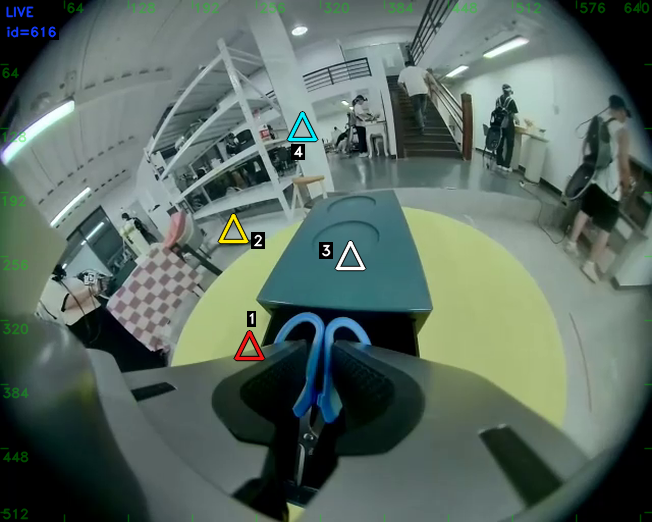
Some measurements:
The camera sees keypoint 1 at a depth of 0.18 m.
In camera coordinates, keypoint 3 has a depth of 0.15 m.
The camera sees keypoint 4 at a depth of 1.15 m.
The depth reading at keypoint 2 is 2.16 m.
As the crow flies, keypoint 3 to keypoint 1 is 0.18 m.
